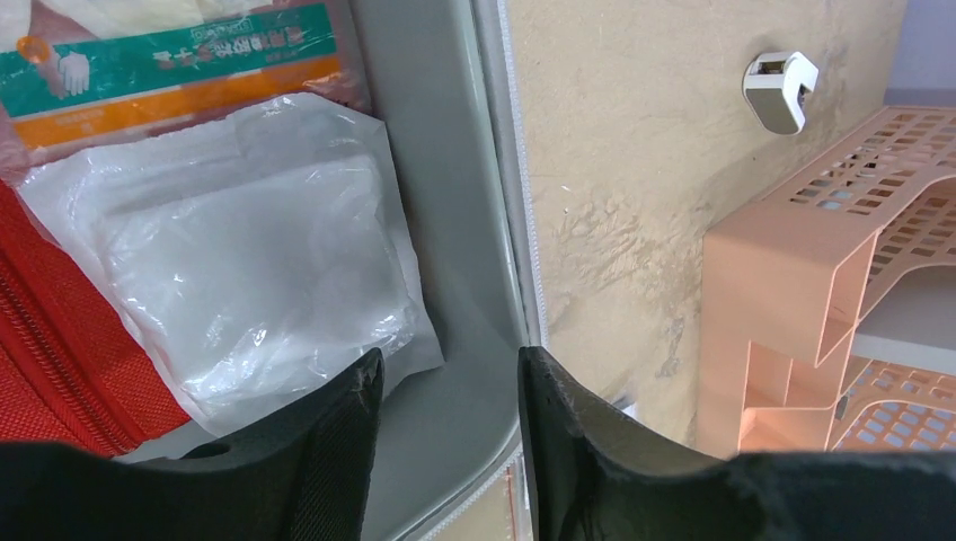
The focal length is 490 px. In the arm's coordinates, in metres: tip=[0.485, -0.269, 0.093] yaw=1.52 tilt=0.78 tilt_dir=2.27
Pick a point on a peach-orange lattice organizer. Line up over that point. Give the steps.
Peach-orange lattice organizer: at (811, 253)
Spot straight below the gripper: (407, 319)
Offset right in the picture ≈ 0.277 m
Offset up in the picture ≈ -0.014 m (measured parallel to the ground, though from here the point appears above the landing spot)
Picture right, in the arm's axes = (cos(yaw), sin(yaw)) = (cos(1.52), sin(1.52)) = (0.051, 0.999)
Picture up, in the arm's axes = (-sin(yaw), cos(yaw)) = (-0.999, 0.051)
Move = offset right × picture right + offset up × picture up = 0.277 × (0.051, 0.999) + (-0.014) × (-0.999, 0.051) = (0.028, 0.276) m
Goal = tip + move = (0.485, -0.269) + (0.028, 0.276) = (0.513, 0.007) m
Distance to move = √(0.028² + 0.276²) = 0.277 m
Lined up before the move (within 0.02 m)? 0.277 ≥ 0.02, so no
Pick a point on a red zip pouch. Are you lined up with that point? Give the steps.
Red zip pouch: at (85, 393)
Spot straight below the gripper: (407, 319)
Offset right in the picture ≈ -0.094 m
Offset up in the picture ≈ -0.006 m
Picture right, in the arm's axes = (cos(yaw), sin(yaw)) = (cos(1.52), sin(1.52)) = (0.051, 0.999)
Picture up, in the arm's axes = (-sin(yaw), cos(yaw)) = (-0.999, 0.051)
Move = offset right × picture right + offset up × picture up = -0.094 × (0.051, 0.999) + (-0.006) × (-0.999, 0.051) = (0.001, -0.094) m
Goal = tip + move = (0.485, -0.269) + (0.001, -0.094) = (0.486, -0.363) m
Distance to move = √(0.001² + (-0.094)²) = 0.094 m
Lined up (within 0.02 m)? 0.094 ≥ 0.02, so no
